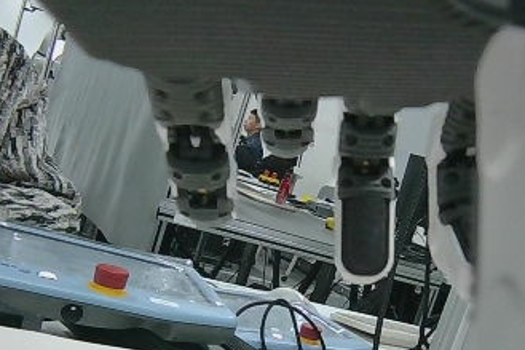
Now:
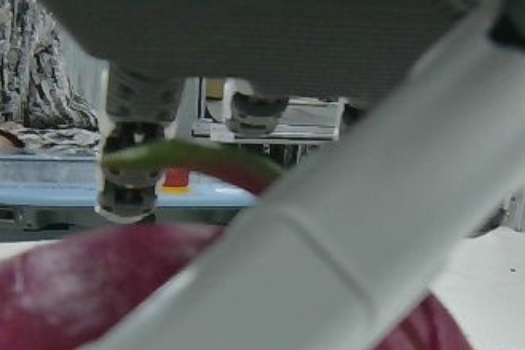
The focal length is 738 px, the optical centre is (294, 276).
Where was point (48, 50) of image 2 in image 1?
[32, 108]
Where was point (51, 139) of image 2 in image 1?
[10, 196]
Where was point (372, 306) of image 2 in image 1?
out of view
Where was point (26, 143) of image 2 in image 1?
out of view
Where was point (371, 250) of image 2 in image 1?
out of view
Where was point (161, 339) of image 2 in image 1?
out of view
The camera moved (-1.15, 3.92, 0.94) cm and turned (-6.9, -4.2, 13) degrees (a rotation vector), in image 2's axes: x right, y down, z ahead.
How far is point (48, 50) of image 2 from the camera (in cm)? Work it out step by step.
Same point in image 1: (32, 108)
Lens distortion: small
Without the rotation = (32, 108) rotated by (6.9, 4.2, -13) degrees = (43, 76)
Parallax in y = 76 - 50 = 26 px
Pixels from centre = 76 - 276 = -200 px
Depth = (focal length * move down - pixels from centre * move ahead) / parallax = (738 * 3.92 - (-200) * 0.94) / 26 = (2892.96 - (-188)) / 26 = 3080.96 / 26 = 118.5 cm
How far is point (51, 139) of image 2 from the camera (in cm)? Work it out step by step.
Same point in image 1: (10, 196)
Lens distortion: small
Without the rotation = (10, 196) rotated by (6.9, 4.2, -13) degrees = (46, 168)
Parallax in y = 168 - 139 = 29 px
Pixels from centre = 168 - 276 = -108 px
Depth = (focal length * move down - pixels from centre * move ahead) / parallax = (738 * 3.92 - (-108) * 0.94) / 29 = (2892.96 - (-101.52)) / 29 = 2994.48 / 29 = 103.3 cm
